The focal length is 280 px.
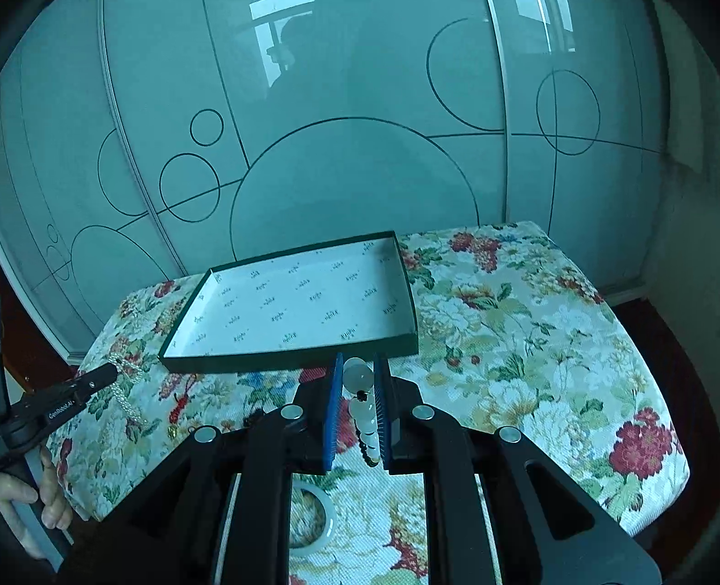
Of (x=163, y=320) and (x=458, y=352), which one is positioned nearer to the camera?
(x=458, y=352)

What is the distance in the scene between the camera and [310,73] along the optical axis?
342 mm

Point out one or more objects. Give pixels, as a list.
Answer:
- pale bangle (313, 526)

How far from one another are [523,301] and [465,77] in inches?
14.56

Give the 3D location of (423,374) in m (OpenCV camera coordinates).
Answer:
(0.063, 0.081, 0.265)

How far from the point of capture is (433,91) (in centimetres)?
36.2

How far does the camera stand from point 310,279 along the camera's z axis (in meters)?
0.427

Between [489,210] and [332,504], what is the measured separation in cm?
53.8

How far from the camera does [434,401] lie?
240 mm

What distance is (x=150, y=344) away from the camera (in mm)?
379

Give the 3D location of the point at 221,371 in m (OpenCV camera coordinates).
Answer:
(-0.170, 0.097, 0.306)

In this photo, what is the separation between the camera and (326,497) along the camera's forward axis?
0.180m

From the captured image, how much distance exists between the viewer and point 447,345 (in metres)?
0.285

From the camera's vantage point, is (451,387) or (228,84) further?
(228,84)

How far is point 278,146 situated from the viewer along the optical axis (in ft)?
1.382

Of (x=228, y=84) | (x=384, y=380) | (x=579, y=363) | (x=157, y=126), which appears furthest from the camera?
(x=157, y=126)

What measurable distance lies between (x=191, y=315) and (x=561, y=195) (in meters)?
0.779

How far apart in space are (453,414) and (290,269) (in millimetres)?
341
